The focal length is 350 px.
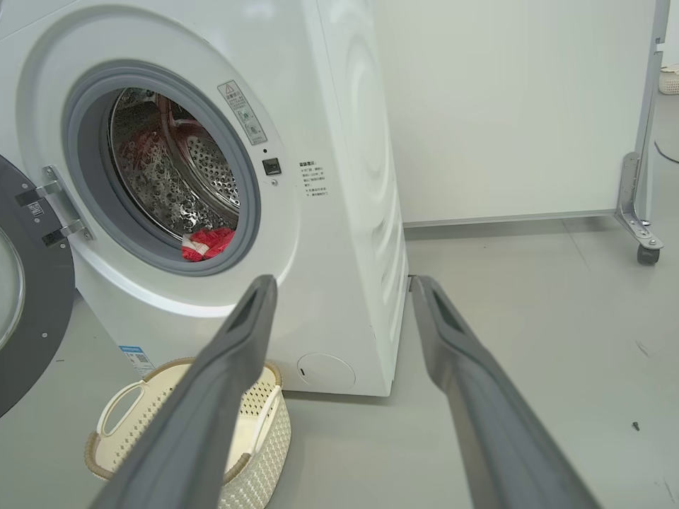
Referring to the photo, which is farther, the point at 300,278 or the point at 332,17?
the point at 300,278

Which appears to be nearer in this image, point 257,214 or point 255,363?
point 255,363

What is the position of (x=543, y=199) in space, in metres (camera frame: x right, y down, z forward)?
(0.571, -0.156, 1.004)

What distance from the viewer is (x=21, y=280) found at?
50.3 centimetres

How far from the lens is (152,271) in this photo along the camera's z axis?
63.1 cm

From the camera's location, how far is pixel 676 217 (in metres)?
1.024

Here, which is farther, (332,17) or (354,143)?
(354,143)

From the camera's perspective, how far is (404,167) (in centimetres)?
104.3

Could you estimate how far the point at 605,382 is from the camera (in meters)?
0.609

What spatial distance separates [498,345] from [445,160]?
531mm

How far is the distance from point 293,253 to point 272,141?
0.505 feet

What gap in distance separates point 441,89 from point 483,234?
1.563 feet

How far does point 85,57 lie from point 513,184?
98.1cm

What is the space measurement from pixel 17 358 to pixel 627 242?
1.372 metres

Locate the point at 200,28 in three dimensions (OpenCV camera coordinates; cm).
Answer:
(-15.2, -24.6, 39.0)

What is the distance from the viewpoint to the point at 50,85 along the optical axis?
0.487 metres

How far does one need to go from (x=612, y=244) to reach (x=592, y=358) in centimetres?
47.0

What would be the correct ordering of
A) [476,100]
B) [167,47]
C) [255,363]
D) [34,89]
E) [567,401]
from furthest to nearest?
[476,100] → [567,401] → [34,89] → [167,47] → [255,363]

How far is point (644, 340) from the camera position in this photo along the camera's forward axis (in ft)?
2.201

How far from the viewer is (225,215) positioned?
774mm

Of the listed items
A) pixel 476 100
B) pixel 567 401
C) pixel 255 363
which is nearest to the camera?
pixel 255 363

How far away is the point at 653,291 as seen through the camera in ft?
2.566

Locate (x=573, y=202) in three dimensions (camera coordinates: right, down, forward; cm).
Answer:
(64.7, -14.4, 99.0)
